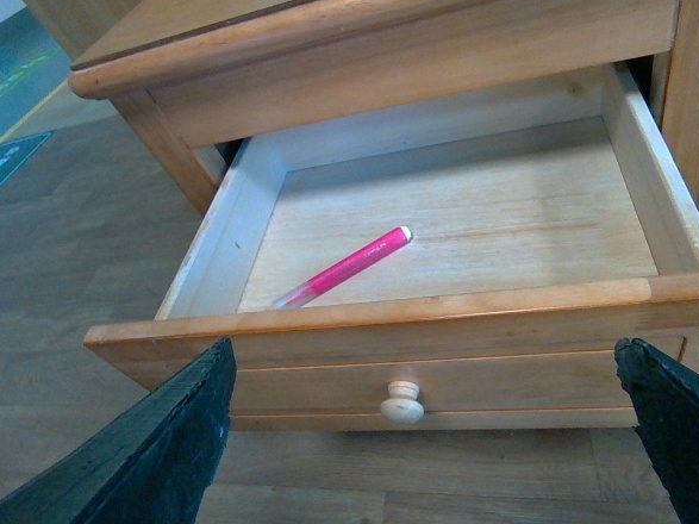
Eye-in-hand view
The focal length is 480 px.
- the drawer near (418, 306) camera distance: 23 cm
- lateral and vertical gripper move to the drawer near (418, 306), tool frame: right: 1 cm and down: 7 cm
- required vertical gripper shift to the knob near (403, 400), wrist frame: down: 14 cm
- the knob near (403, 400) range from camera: 27 cm
